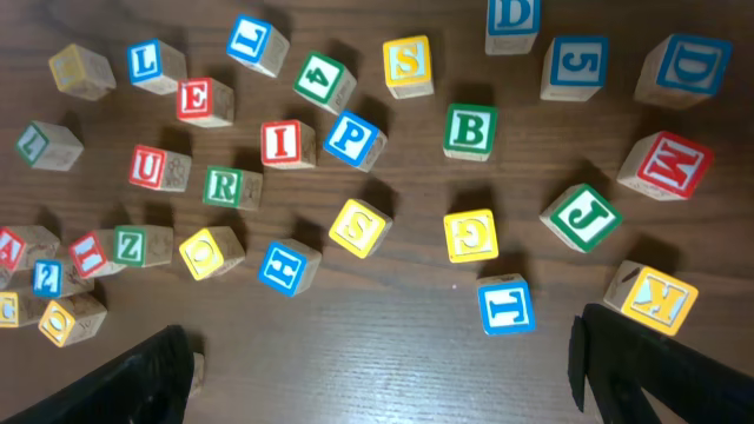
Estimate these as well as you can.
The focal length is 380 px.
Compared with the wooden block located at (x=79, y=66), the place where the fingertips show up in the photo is lower.
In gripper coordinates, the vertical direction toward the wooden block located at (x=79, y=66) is up.
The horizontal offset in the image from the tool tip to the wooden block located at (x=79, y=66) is 243 mm left.
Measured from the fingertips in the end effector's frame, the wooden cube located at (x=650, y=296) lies 157 mm right, 62 mm down and 104 mm forward.
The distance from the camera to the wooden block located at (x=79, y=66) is 310 mm.
